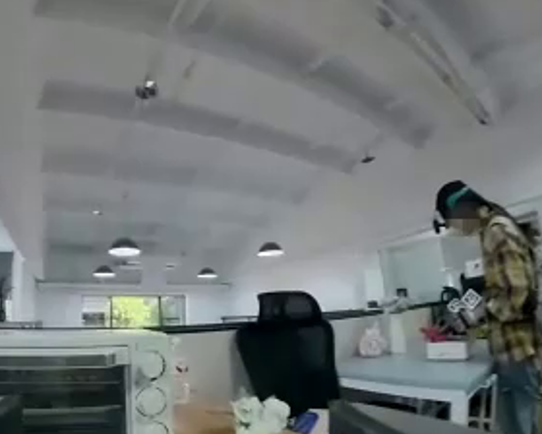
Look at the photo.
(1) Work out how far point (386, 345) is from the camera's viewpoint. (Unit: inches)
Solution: About 65.7 inches.
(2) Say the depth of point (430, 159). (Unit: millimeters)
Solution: Its depth is about 4705 millimeters.
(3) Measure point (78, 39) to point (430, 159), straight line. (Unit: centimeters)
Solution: About 491.3 centimeters.
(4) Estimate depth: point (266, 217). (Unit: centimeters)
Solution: The depth is 631.7 centimeters.
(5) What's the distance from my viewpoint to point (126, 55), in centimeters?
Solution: Depth: 250.6 centimeters.
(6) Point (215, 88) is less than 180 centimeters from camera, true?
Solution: no
